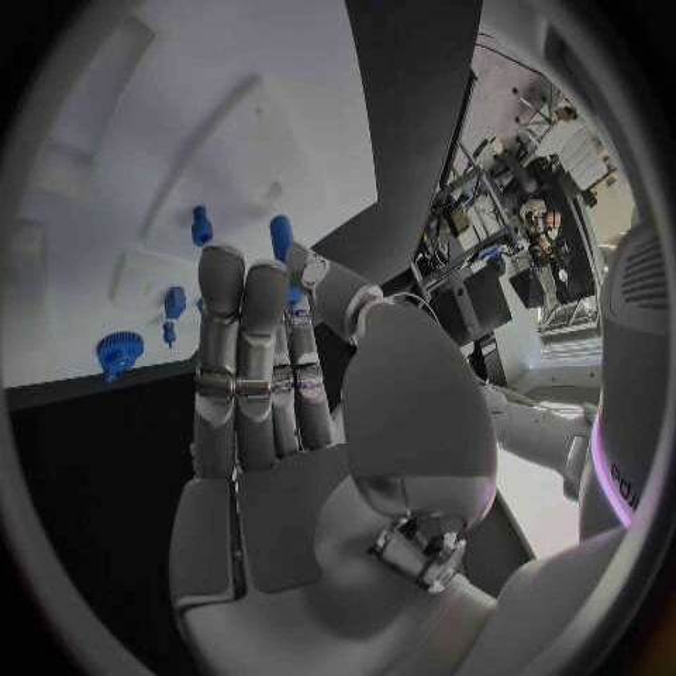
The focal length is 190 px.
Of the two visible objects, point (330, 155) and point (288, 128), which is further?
point (330, 155)

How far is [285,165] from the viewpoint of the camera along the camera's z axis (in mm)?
109

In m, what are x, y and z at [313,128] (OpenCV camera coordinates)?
(-0.014, -0.108, 0.094)

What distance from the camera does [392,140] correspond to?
12.8 centimetres

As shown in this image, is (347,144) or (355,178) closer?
(347,144)

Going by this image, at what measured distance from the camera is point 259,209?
0.430 feet

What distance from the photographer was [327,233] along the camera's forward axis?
0.708 feet

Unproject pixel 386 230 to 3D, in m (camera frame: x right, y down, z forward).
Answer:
(0.085, -0.138, 0.283)

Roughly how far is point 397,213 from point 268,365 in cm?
25.9

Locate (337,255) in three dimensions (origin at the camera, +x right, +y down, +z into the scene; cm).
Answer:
(0.5, -10.1, 28.6)

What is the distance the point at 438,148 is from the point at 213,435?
273 mm

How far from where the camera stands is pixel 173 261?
0.117 meters

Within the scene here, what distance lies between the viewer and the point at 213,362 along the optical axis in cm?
6.9

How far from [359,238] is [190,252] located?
0.738 ft

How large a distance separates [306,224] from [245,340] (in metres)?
0.139

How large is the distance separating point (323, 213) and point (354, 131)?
3.09 inches

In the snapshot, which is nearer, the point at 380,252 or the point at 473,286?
the point at 380,252

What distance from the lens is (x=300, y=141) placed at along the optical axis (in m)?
0.098

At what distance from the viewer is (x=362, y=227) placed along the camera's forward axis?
0.801 ft

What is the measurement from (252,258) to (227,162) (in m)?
0.102

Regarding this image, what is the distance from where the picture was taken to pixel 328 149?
0.114 metres

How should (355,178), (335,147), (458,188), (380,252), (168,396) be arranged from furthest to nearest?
(458,188) > (168,396) > (380,252) > (355,178) > (335,147)

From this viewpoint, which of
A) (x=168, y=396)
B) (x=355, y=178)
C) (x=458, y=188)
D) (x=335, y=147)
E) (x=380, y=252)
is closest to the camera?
(x=335, y=147)
